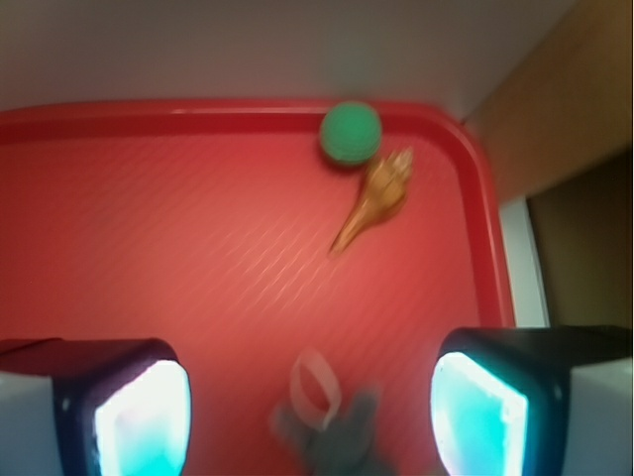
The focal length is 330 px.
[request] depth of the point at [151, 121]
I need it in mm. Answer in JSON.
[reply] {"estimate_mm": 216}
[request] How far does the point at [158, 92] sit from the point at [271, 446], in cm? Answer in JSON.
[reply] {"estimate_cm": 23.4}
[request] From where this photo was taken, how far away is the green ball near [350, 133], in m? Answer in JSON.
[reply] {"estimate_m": 0.198}
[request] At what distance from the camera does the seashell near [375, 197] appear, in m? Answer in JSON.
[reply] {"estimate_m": 0.204}
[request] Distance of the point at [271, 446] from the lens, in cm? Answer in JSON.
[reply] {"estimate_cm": 18.7}
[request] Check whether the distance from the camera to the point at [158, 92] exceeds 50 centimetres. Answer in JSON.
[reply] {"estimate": false}
